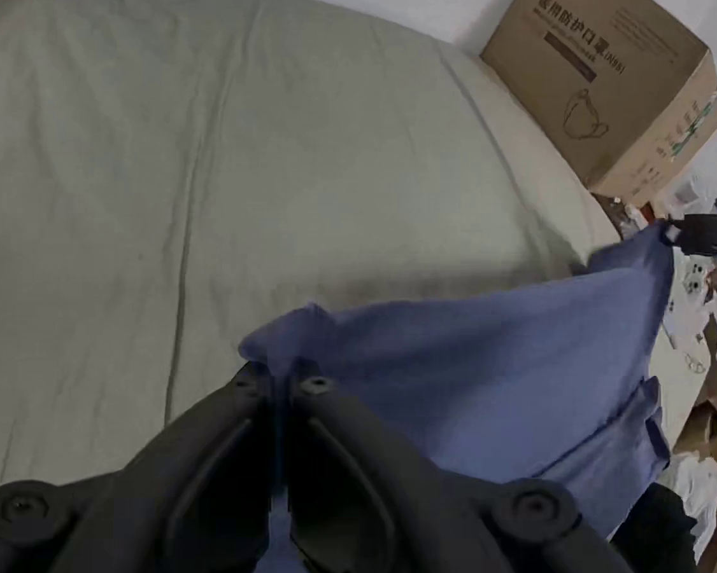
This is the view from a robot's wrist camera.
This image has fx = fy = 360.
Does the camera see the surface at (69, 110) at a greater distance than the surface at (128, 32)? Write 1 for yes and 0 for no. 0
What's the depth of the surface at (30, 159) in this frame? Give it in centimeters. 22
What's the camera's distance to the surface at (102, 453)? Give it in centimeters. 18
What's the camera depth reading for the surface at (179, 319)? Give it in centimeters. 25
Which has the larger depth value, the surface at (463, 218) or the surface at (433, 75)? surface at (433, 75)
